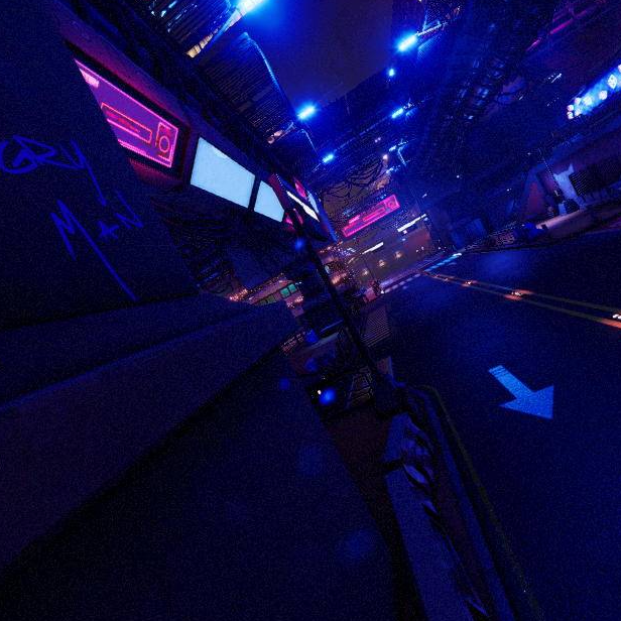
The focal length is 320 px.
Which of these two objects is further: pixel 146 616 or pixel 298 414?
pixel 298 414

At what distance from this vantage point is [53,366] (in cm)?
173

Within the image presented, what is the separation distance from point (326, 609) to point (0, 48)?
5.70m

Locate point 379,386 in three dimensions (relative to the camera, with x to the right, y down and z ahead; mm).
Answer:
(1900, 2091, 8876)

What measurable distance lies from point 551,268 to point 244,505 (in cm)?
1711

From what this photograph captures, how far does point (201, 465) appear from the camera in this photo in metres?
2.21

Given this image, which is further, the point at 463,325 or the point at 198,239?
the point at 198,239

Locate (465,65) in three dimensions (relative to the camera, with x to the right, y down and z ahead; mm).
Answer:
(9632, -15285, 19995)

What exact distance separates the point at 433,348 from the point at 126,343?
12.0 meters

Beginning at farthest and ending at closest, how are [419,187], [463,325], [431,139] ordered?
1. [419,187]
2. [431,139]
3. [463,325]

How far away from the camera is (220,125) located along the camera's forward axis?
12.4m

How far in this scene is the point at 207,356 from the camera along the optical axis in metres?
2.35

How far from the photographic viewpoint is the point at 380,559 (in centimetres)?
411

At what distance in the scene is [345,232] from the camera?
2637 inches

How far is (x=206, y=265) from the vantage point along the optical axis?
33.7m

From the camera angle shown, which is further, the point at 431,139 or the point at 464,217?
the point at 464,217

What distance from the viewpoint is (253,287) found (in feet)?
107

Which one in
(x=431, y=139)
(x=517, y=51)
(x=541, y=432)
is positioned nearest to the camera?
(x=541, y=432)

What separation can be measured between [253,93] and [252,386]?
47.7ft

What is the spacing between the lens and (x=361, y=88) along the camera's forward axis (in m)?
30.4

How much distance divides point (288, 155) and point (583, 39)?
37.7 m

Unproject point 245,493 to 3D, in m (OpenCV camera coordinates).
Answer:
(-0.50, 1.39, 2.46)

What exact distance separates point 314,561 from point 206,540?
1357 millimetres
